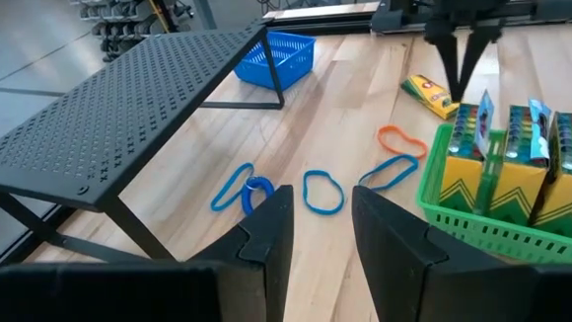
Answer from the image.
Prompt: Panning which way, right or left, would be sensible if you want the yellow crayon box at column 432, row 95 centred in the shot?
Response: Right.

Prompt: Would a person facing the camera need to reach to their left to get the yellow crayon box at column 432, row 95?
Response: Yes.

